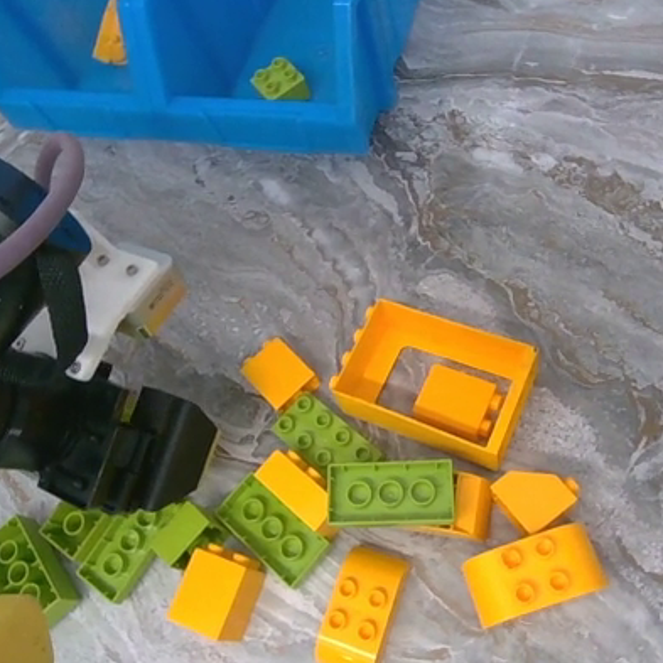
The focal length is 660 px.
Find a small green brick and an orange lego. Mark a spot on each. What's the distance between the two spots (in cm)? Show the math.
Small green brick: pixel (255, 517), depth ≈ 37.3 cm
Orange lego: pixel (361, 606), depth ≈ 33.0 cm
Difference in the image plane ≈ 7.0 cm
Depth difference = 37.3 - 33.0 = 4.3 cm
Distance = √(difference in the image plane² + depth difference²) = √(7.0² + 4.3²) = 8.2 cm
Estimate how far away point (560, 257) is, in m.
0.404
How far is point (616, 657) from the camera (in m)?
0.313
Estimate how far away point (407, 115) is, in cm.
47.6
